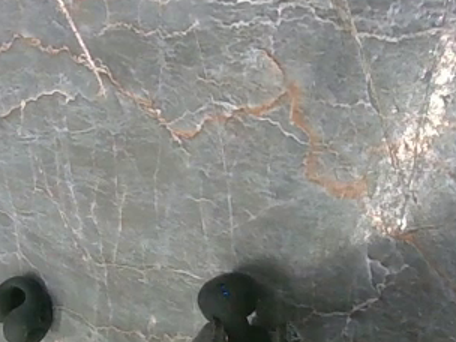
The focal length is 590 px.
the black earbud @ x=20, y=302_width ... 1.9 centimeters
the black earbud @ x=20, y=302 z-depth ... 21.5 centimeters
